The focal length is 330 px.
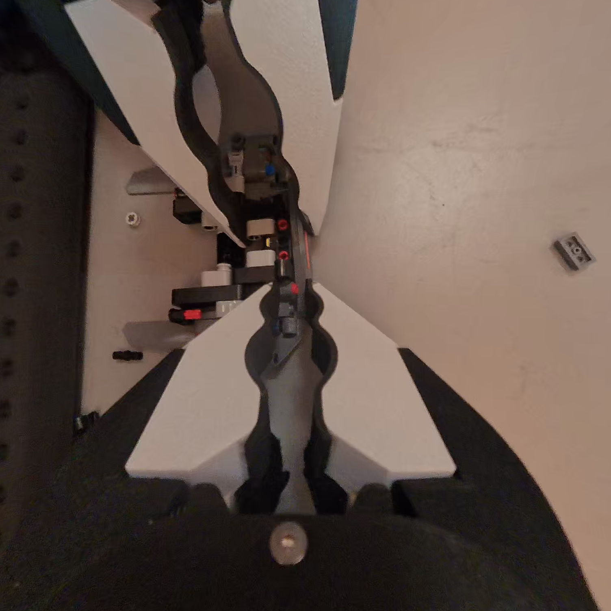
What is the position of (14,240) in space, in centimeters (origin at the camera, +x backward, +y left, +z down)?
(-17.5, 16.2, -3.5)

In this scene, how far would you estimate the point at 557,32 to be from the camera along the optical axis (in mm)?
171

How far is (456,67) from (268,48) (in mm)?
124

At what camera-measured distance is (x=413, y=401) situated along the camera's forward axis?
0.079 m

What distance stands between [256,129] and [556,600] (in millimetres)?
210

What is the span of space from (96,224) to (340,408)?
7.72 inches

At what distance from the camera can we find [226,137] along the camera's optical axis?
0.190m

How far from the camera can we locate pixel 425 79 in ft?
0.583

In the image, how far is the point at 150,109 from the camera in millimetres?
114

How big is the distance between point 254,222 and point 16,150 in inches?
5.79

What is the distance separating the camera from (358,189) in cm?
17.6

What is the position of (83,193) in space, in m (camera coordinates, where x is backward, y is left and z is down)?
(-0.190, 0.132, -0.066)

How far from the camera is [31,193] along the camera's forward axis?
177 mm

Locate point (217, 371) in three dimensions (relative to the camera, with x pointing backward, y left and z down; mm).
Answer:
(-85, 24, 18)

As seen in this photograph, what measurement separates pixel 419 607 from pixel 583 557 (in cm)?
15.7

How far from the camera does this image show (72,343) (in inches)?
7.06

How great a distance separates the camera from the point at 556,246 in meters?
0.157
